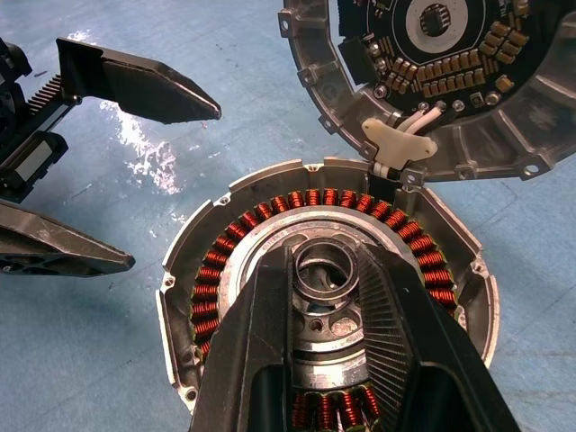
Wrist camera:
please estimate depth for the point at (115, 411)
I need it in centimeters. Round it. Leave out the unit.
12
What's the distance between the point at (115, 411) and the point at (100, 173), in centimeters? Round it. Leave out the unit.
13
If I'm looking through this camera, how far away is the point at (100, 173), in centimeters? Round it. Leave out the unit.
20
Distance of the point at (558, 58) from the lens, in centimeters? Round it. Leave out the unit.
8
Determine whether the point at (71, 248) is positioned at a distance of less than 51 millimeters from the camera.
no
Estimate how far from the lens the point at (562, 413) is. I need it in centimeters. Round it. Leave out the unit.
10
